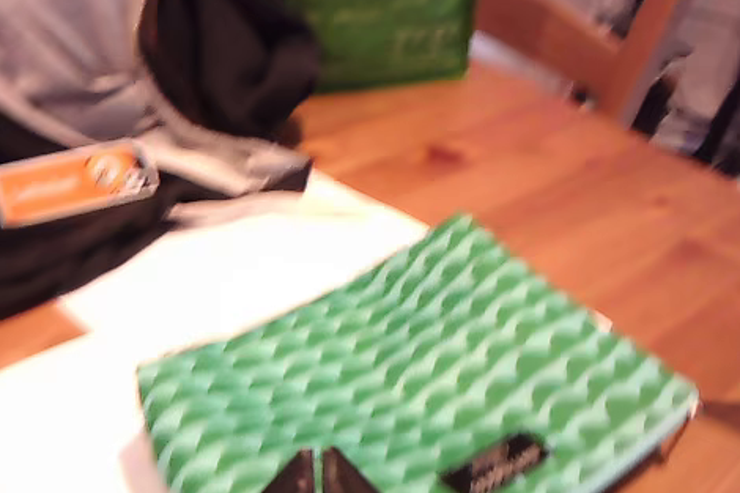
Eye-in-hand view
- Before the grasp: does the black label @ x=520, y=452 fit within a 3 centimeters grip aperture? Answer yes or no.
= Yes.
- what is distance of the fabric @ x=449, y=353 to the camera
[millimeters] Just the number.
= 335
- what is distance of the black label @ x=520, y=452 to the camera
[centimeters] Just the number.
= 28.8
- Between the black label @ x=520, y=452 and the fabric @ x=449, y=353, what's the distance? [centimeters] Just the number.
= 6.3
